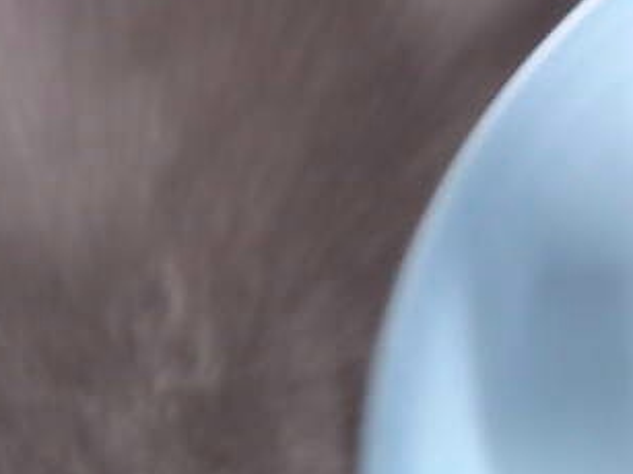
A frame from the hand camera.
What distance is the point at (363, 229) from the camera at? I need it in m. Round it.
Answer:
0.18
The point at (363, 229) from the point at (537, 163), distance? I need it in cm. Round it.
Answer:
3
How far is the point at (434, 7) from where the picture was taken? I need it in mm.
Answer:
183
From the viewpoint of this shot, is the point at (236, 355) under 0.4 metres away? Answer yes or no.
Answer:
yes
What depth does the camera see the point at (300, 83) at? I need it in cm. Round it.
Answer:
18
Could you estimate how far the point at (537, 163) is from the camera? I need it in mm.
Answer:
166
